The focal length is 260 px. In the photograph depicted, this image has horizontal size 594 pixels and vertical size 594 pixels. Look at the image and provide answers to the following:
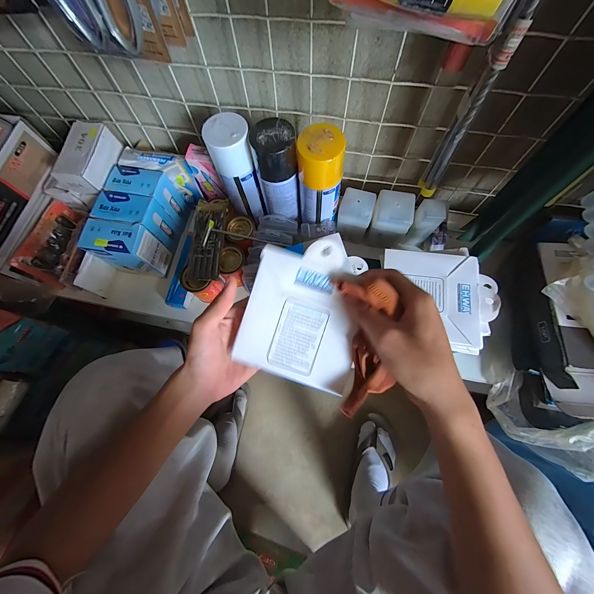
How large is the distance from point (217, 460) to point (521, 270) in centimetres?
72.6

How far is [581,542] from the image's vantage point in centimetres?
24.6

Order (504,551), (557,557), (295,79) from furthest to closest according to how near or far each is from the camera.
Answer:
1. (295,79)
2. (557,557)
3. (504,551)

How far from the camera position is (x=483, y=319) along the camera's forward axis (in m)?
0.350

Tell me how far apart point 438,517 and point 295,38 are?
1.937 ft

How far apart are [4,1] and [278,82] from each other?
0.998ft

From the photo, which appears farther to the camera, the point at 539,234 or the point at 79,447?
the point at 539,234

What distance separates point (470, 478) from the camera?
0.677ft

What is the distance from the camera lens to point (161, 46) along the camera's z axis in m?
0.282

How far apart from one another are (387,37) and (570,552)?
572 millimetres

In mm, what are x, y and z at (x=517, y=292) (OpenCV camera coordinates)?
(361, -7, 423)

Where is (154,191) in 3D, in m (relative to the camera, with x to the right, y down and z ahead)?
(-0.244, -0.179, 0.442)

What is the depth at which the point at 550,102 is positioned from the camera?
317 millimetres

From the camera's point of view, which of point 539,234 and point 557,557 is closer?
point 557,557

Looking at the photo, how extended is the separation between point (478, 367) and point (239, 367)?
394 millimetres

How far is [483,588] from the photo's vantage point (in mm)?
215

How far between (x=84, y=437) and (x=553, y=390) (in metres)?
0.606

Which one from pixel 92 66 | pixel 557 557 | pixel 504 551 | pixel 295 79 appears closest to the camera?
pixel 504 551

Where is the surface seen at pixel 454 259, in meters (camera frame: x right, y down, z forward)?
(0.229, -0.055, 0.375)

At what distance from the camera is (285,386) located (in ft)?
2.577

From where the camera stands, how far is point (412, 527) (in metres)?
0.299

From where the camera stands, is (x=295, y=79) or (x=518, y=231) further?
(x=518, y=231)

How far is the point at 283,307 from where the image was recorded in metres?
0.281
